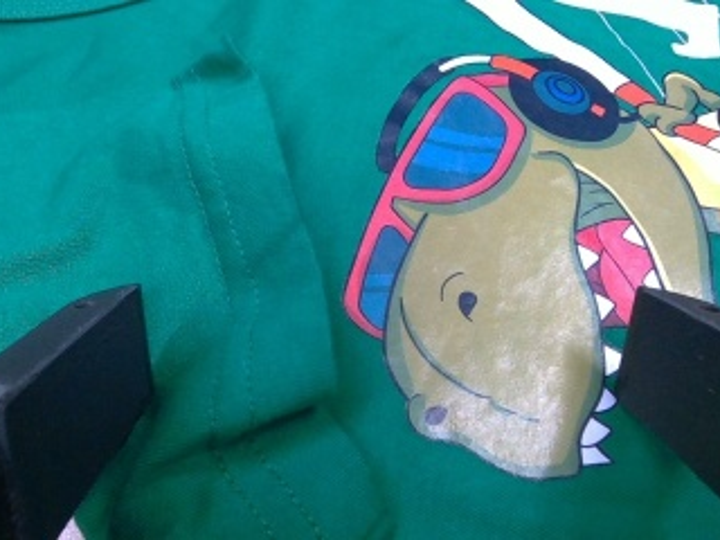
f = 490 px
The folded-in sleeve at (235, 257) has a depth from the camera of ninety-one millimetres.
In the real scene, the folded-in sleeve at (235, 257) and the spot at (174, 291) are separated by thirteen millimetres, point to point.
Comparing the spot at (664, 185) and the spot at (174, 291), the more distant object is the spot at (664, 185).
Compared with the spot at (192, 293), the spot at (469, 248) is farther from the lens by twenty-three millimetres.
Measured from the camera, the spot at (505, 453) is eighty-two millimetres away.
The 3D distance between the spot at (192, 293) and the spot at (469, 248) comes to sixty millimetres.
